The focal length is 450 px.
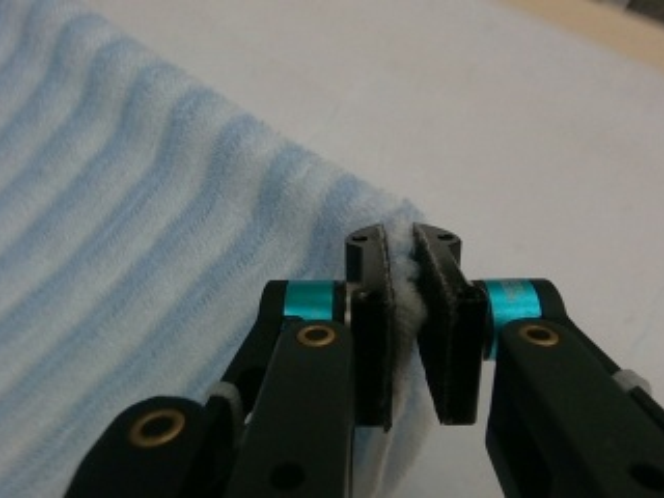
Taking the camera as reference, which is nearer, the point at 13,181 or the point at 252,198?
the point at 252,198

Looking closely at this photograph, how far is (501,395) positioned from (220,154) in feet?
0.342

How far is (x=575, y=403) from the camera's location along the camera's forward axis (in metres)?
0.054

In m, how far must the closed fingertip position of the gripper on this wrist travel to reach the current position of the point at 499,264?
0.053

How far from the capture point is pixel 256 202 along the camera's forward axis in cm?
12.8

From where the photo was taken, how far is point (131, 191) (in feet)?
0.471

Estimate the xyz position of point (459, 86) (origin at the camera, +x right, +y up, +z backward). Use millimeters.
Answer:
(55, 70, -191)

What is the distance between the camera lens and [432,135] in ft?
0.577

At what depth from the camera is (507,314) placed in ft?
0.252

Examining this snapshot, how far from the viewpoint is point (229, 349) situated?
4.19 inches

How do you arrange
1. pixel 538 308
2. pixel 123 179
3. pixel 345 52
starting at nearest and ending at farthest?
pixel 538 308
pixel 123 179
pixel 345 52

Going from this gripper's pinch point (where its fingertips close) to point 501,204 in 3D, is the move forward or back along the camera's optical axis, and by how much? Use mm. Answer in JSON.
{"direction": "forward", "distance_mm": 46}

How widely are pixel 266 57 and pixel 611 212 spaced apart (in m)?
0.155

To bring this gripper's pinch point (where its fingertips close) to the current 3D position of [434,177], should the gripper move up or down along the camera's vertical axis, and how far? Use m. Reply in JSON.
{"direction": "up", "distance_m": 0.033}

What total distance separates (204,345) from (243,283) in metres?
0.019

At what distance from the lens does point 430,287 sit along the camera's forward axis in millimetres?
87

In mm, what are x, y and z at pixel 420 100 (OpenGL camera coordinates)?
(37, 62, -186)

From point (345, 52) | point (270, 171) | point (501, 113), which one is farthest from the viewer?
point (345, 52)

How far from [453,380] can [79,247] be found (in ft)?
0.365

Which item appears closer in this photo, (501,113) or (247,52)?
(501,113)

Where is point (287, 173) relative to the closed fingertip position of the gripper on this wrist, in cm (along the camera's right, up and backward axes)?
(-2.6, 2.7, -1.3)

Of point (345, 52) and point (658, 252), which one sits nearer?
point (658, 252)

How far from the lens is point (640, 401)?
59 millimetres

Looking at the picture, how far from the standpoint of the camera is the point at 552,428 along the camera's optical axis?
5.3 cm

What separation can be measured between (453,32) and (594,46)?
6.6 cm

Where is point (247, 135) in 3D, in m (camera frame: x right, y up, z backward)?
(-0.025, 0.034, -0.137)
